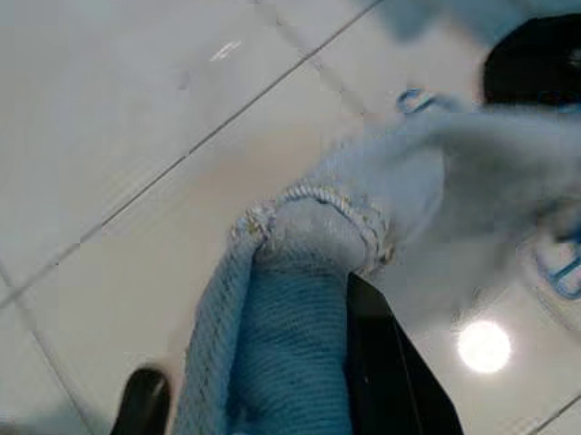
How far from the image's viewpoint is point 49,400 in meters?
0.80

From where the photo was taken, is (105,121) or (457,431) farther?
(105,121)

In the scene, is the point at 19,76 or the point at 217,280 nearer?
the point at 217,280

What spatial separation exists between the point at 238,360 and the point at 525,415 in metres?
0.70

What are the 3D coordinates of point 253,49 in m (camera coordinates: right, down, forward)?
(-0.058, -0.265, 0.858)

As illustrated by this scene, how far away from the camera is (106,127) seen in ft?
2.85

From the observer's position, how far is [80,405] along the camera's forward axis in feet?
2.48

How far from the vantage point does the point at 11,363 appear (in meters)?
0.84

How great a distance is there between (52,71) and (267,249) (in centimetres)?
94.1

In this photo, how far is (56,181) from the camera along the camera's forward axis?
2.830 ft

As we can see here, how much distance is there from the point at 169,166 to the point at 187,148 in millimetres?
39

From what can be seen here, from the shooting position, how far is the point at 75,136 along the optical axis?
34.46 inches

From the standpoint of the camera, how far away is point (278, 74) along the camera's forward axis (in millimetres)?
839

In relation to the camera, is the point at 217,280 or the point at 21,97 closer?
the point at 217,280

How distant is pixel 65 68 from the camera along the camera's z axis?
90.6 centimetres

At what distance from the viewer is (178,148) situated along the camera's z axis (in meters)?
0.84

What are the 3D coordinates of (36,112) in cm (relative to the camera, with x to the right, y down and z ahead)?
(-42.3, -17.6, 89.7)

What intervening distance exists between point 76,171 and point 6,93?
0.21 meters

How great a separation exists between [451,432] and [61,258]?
2.759ft

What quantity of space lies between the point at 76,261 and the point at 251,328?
80.5 cm

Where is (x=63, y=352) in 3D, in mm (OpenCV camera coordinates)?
(-331, 196, 788)
